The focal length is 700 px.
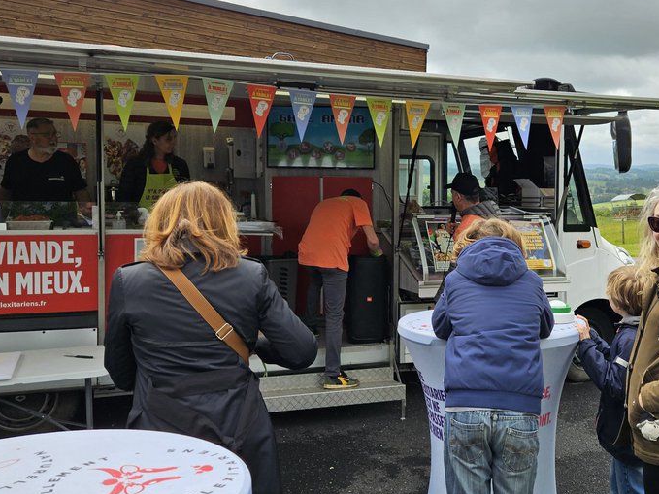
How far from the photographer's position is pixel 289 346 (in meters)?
2.42

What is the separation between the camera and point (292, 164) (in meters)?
6.78

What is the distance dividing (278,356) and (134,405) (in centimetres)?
48

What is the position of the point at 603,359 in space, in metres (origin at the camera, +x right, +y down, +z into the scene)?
(1.13, 0.47, 2.77)

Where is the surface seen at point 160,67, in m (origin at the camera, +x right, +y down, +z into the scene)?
(-1.11, -1.20, 4.85)

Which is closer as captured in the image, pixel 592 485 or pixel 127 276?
pixel 127 276

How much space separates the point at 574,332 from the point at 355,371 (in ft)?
10.4

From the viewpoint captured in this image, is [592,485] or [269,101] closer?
[592,485]

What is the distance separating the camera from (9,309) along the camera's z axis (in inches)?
208

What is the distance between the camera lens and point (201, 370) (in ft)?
7.62

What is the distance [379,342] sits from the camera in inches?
237

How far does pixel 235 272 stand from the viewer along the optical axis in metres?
2.36

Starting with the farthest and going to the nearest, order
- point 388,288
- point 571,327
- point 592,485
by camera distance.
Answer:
point 388,288
point 592,485
point 571,327

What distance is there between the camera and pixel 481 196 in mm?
6382

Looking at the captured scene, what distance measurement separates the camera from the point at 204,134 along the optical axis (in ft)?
26.1

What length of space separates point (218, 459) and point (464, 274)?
4.17 feet

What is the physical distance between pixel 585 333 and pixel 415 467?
2.10 meters

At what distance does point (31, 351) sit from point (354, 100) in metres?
2.95

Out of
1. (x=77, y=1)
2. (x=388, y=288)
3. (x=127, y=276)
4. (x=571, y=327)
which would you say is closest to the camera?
(x=127, y=276)

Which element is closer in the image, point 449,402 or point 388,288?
point 449,402

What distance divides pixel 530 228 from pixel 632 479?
3.69 m

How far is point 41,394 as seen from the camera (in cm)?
535

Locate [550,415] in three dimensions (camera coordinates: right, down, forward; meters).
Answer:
(0.97, 0.74, 2.97)
